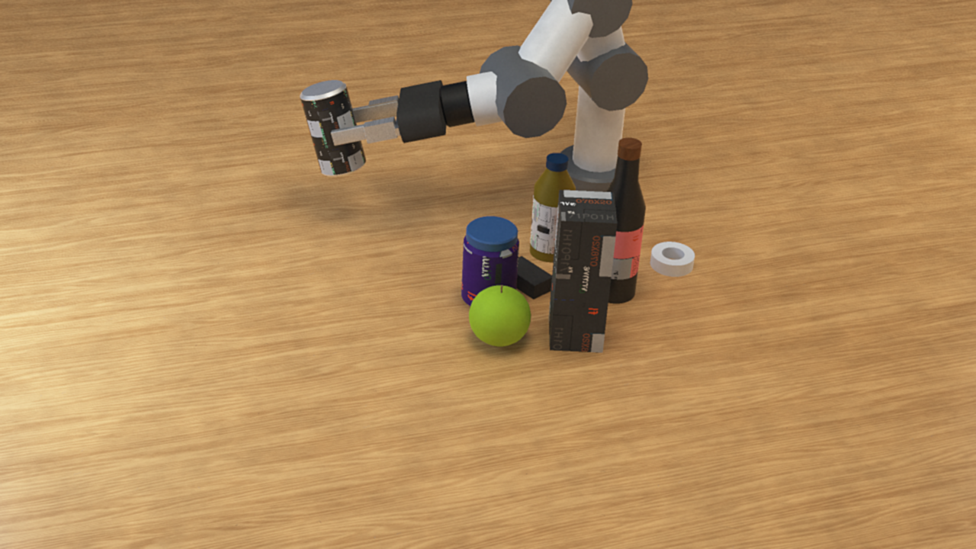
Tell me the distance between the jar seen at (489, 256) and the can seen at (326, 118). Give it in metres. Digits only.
0.3
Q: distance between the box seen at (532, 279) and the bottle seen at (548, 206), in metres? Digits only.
0.1
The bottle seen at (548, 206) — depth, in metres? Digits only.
2.0
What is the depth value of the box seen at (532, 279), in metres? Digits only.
1.9
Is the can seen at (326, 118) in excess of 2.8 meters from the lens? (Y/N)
N
